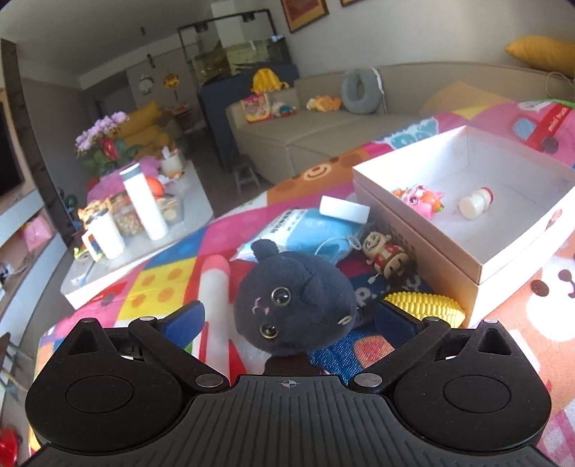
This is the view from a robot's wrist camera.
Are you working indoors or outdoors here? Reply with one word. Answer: Indoors
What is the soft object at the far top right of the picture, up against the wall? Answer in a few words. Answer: A cushion
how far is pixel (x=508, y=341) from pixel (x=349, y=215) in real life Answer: 19.2 cm
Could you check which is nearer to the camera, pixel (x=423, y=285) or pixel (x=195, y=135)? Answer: Should be pixel (x=423, y=285).
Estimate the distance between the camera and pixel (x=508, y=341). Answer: The camera is 6.2 cm from pixel (x=508, y=341).
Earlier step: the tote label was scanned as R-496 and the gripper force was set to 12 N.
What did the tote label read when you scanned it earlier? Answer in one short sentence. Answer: The tote label read R-496.
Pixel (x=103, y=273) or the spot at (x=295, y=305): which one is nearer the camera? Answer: The spot at (x=295, y=305), I think.
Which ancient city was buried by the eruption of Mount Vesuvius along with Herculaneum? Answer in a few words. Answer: Pompeii
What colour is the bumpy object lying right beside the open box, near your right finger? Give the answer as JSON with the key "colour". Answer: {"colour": "yellow"}
